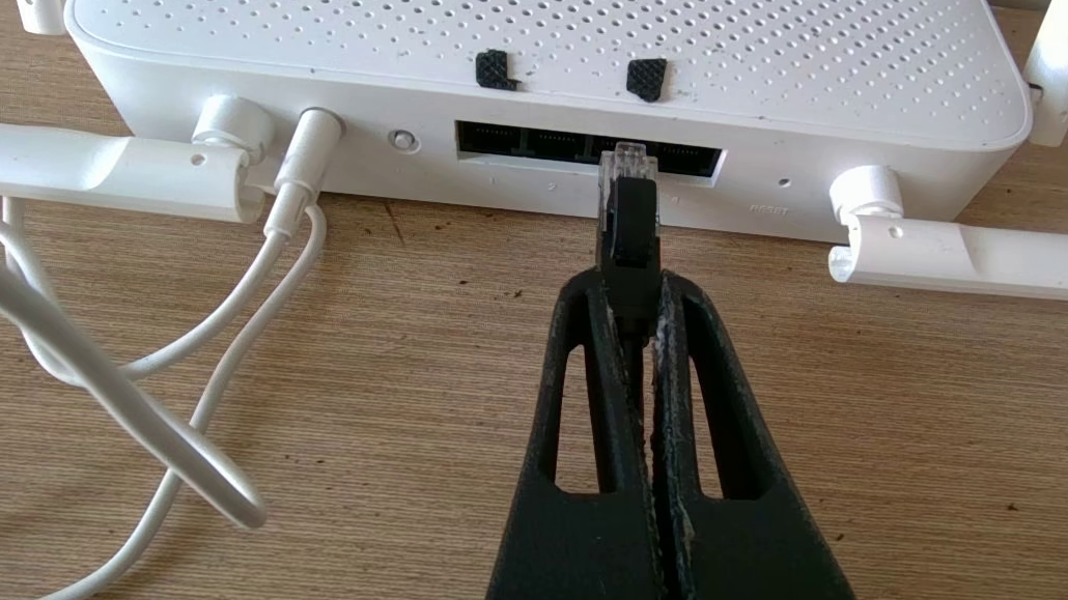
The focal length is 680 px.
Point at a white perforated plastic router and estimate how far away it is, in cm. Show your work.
Location: (827, 41)
Endpoints: (107, 89), (1027, 89)
Size in the image = 1027 - 107 = 920 px
Real size: about 18.9 cm
Distance = focal length * real size / size in the image = 680 * 18.9 / 920 = 14.0 cm
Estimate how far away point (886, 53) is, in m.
0.142
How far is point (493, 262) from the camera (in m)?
0.149
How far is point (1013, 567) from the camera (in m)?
0.123
